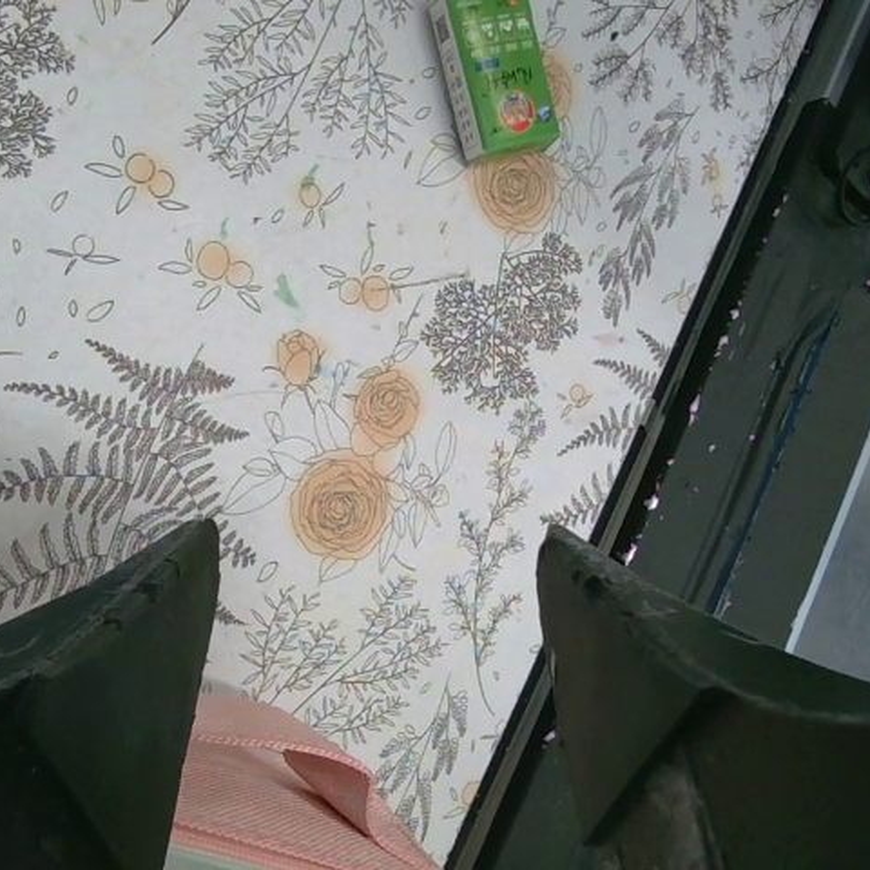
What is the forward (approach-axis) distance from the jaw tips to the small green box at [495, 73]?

About 207 mm.

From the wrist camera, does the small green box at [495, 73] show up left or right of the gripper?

Easy: right.

